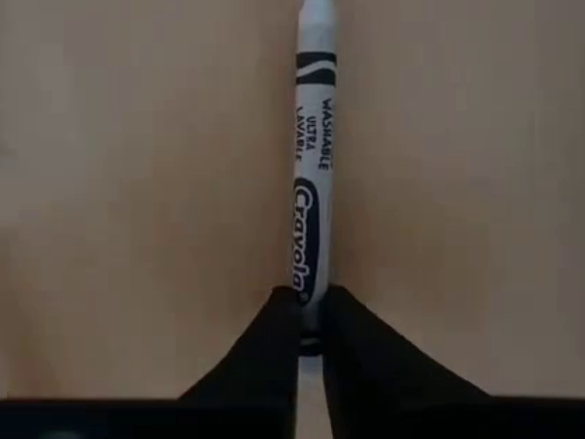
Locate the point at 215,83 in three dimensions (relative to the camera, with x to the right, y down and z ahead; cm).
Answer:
(-1.7, -3.0, 10.1)

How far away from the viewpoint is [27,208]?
10.2 centimetres

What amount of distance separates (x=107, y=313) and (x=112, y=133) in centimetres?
4.3

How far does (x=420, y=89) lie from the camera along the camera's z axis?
0.105m

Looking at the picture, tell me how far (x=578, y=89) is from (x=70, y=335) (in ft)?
0.441

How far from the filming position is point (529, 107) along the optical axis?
0.355 feet

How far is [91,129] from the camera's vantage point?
0.328ft

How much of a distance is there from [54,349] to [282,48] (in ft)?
0.298

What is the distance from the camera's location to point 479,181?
0.363 ft

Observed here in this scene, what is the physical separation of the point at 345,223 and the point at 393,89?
32 mm

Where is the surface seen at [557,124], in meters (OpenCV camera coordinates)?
(0.062, -0.022, 0.110)

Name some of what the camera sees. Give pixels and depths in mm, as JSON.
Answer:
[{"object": "silver-grey crayon", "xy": [310, 174], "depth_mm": 96}]

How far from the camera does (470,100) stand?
0.107m

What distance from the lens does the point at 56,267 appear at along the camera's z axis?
0.345ft

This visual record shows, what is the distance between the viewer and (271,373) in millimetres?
64
